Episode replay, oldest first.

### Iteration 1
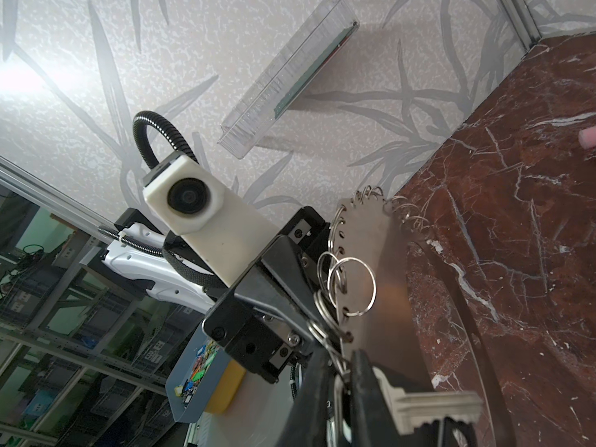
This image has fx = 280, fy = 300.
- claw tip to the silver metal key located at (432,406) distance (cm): 3.6

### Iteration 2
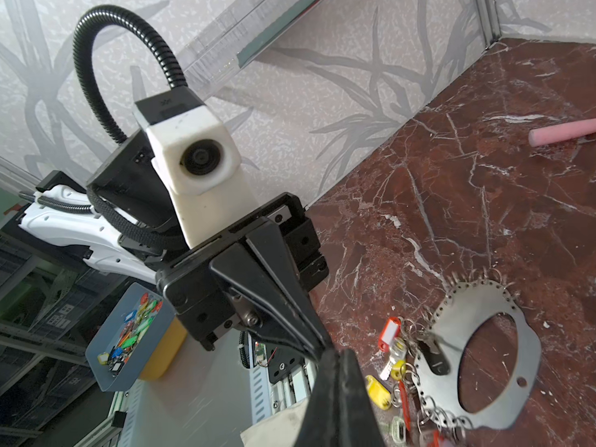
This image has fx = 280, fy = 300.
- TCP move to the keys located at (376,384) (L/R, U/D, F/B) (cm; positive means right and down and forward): 6.0, 28.8, 17.0
